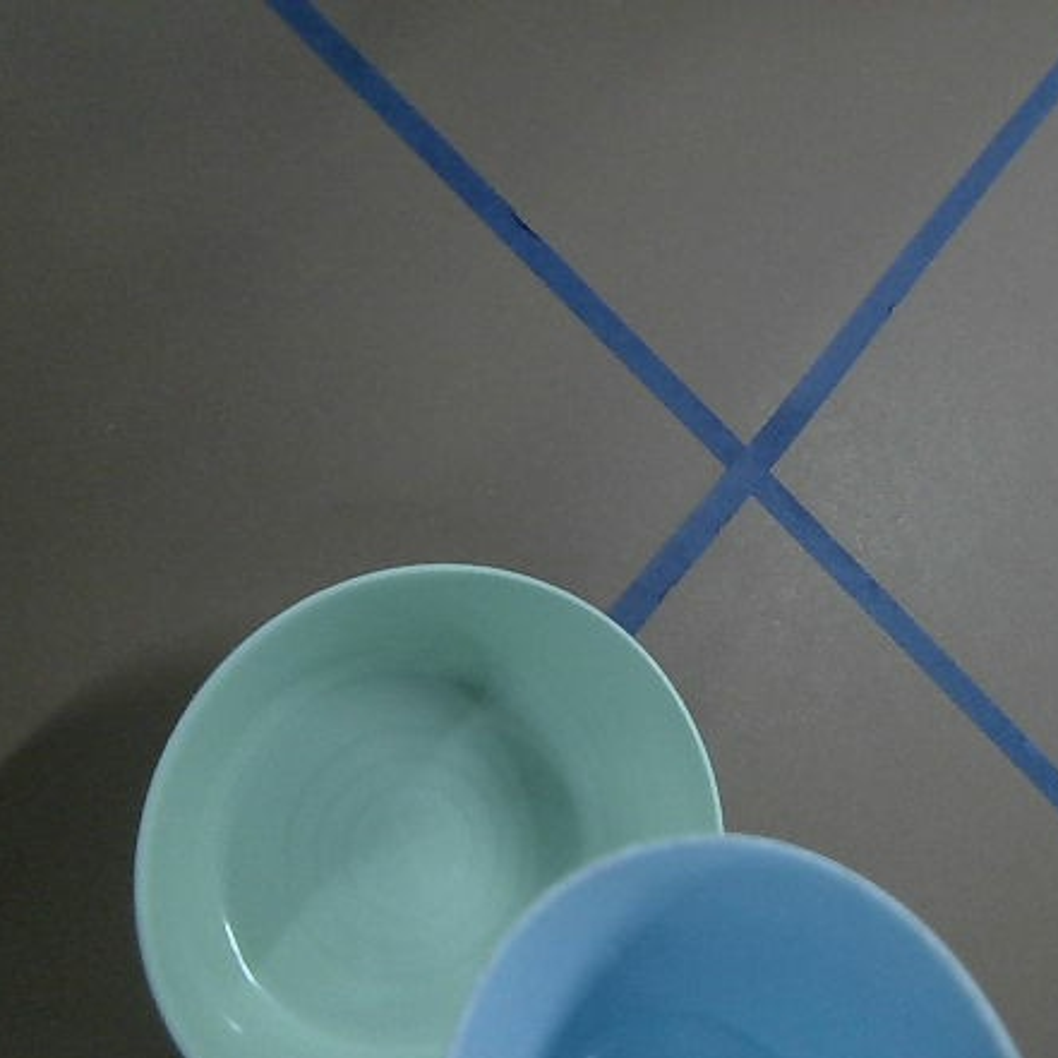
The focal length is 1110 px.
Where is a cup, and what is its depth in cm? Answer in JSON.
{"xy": [437, 737], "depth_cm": 26.7}
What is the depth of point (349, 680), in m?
0.257
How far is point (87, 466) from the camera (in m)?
0.254
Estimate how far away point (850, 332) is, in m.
0.350
